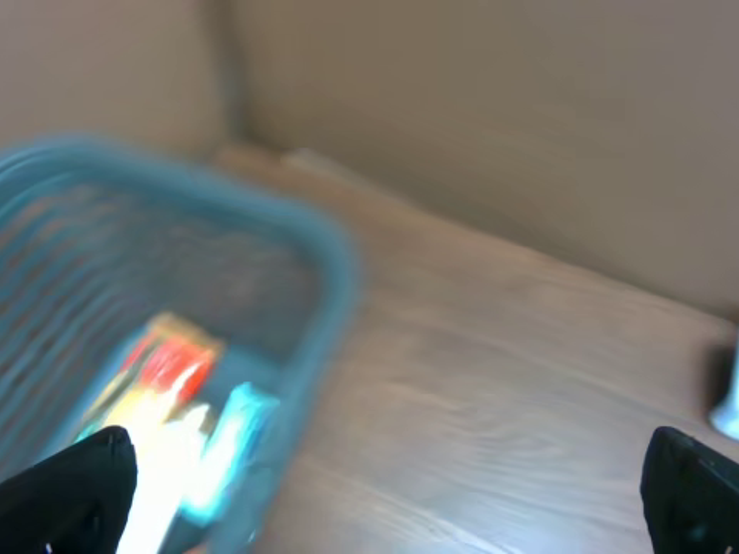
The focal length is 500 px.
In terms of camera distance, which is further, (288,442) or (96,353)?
(96,353)

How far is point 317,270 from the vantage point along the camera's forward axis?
367 millimetres

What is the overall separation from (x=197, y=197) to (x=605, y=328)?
1.713ft

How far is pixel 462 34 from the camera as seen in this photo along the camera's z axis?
0.54 meters

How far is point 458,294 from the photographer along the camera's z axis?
658 mm

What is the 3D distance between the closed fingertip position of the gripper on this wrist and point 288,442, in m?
0.20

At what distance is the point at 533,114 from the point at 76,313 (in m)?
0.53

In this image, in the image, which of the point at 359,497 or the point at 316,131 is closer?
the point at 359,497

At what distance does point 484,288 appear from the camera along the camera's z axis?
665 mm

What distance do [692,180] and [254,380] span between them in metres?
0.53

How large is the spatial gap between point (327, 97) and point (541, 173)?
0.31 metres

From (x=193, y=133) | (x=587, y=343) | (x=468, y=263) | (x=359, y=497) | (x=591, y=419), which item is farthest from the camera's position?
(x=193, y=133)

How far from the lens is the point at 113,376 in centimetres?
53.8

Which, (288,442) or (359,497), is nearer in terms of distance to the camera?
(288,442)

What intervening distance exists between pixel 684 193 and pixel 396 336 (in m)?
0.37

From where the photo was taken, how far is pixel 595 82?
0.51 meters

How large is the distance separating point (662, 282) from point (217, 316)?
1.887ft

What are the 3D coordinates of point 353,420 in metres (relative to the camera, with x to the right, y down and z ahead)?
(-0.018, 0.163, 0.566)

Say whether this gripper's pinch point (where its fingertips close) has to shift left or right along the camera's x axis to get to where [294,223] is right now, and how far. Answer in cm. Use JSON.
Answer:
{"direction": "left", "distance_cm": 5.4}

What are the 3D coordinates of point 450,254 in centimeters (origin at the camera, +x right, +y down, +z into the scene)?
(11.2, -3.1, 69.3)

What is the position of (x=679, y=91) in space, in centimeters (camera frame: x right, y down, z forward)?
(30.0, -17.9, 47.3)

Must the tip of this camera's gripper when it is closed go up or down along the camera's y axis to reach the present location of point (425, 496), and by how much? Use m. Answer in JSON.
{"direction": "down", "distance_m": 0.198}

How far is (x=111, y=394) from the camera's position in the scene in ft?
1.69

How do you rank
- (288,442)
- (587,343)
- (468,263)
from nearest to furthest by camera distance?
(288,442)
(587,343)
(468,263)

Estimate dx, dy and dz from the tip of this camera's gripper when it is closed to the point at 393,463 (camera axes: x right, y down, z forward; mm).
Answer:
(25, 169, 447)

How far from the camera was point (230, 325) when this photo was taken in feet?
1.78

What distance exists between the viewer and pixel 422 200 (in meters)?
0.75
